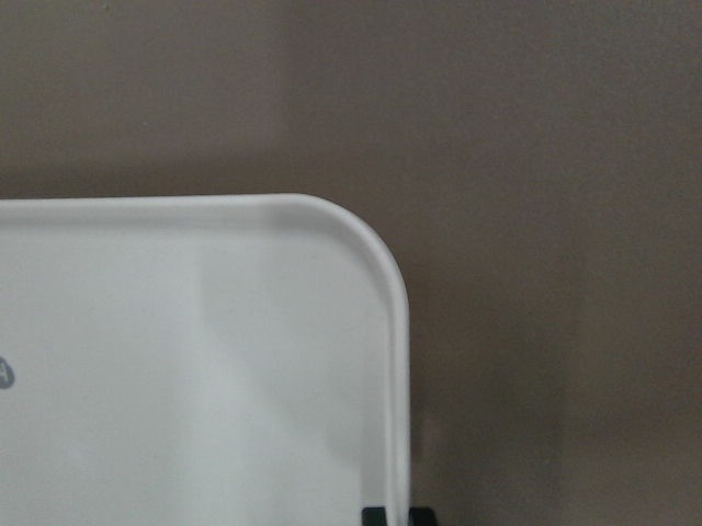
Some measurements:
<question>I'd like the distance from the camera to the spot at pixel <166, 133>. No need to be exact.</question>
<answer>0.20 metres</answer>
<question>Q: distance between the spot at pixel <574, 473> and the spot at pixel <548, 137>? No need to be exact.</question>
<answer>0.11 metres</answer>
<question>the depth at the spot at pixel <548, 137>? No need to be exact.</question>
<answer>0.15 metres</answer>
